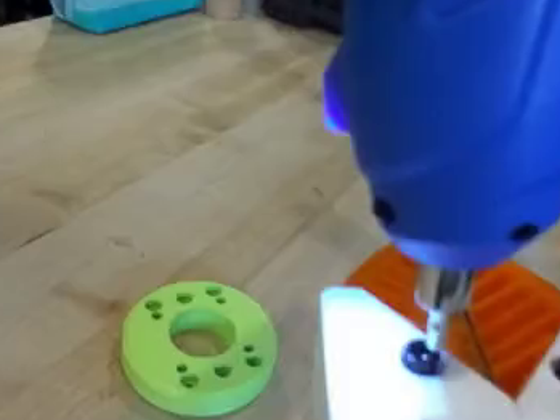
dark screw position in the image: (426,358)
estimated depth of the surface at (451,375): 10 centimetres
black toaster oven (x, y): not in view
